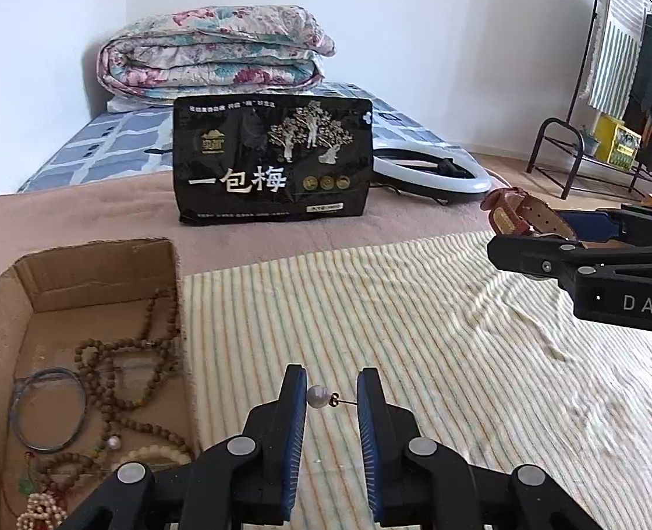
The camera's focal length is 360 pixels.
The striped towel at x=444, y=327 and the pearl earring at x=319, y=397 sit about 22.3 cm from each other.
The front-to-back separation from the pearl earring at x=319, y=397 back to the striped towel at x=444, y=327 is 19.3 cm.
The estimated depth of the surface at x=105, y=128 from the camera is 81.1 cm.
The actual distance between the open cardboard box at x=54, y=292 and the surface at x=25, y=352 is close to 6.2 cm.
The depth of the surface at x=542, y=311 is 34.4 cm.
